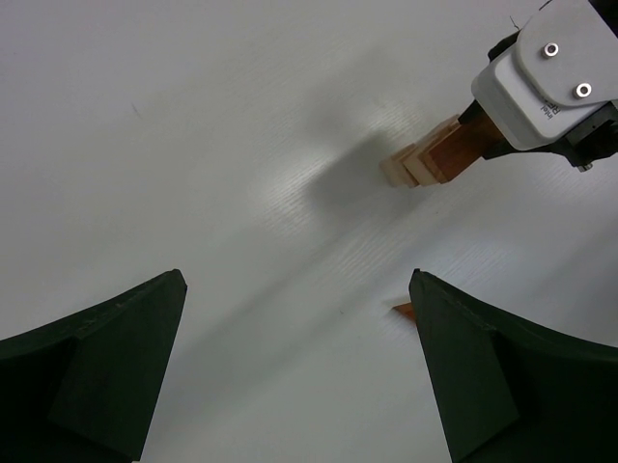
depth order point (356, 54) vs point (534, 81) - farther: point (356, 54)
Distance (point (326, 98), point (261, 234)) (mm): 149
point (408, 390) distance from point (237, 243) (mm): 230
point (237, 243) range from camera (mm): 355
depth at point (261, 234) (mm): 360
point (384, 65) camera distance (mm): 386
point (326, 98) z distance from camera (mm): 374
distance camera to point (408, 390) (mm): 386
